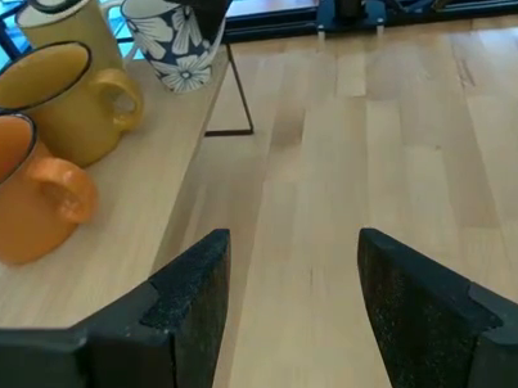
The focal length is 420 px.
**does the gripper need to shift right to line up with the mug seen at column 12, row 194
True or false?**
False

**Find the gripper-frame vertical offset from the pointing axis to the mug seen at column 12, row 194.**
Down by 73 millimeters

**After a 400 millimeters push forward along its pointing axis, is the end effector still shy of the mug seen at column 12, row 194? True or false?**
False

